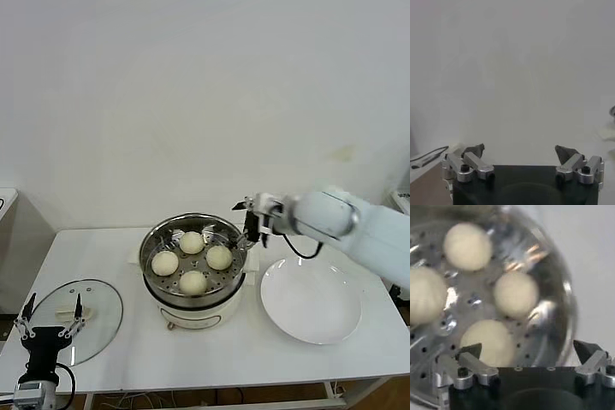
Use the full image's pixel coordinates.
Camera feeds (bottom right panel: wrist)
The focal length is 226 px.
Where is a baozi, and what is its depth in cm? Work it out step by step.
Location: (467, 246)
Edges: (444, 239), (491, 254)
Size in pixels = sqrt((491 - 444)^2 + (254 - 239)^2) = 49 px
Actual size ≈ 7.5 cm
Distance = focal length * actual size / size in pixels = 226 * 7.5 / 49 = 34.6 cm
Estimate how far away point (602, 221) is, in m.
0.540
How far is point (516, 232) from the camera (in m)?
0.389
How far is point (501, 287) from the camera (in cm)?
35.4
